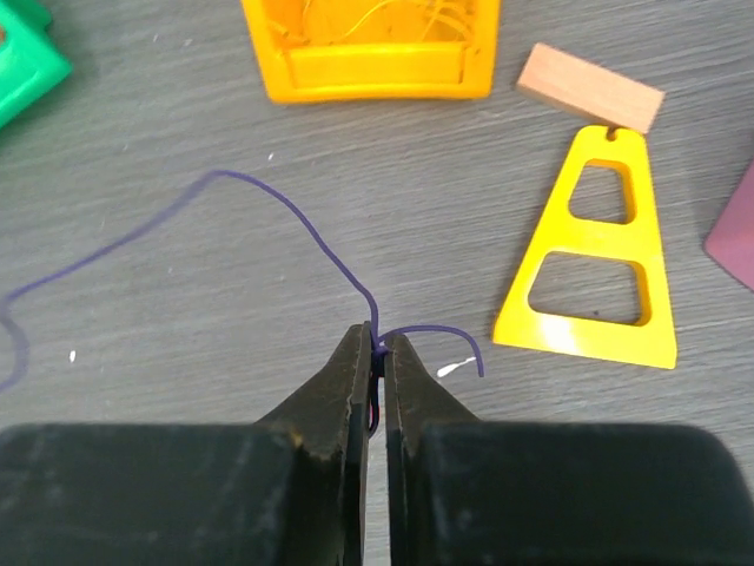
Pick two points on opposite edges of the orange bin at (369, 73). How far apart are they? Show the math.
Physical span ≈ 12.1 cm
Edge pixels: (255, 51), (496, 51)
Apparent span = 496 - 255 = 241 px
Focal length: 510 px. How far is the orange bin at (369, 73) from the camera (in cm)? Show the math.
Distance from the camera = focal length × physical span / apparent span = 510 × 12.1 / 241 = 25.6 cm
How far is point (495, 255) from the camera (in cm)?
29.1
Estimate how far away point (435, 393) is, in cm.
9.7
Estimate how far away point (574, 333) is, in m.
0.27
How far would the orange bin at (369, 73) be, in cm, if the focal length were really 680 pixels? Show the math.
Distance from the camera = focal length × physical span / apparent span = 680 × 12.1 / 241 = 34.1 cm
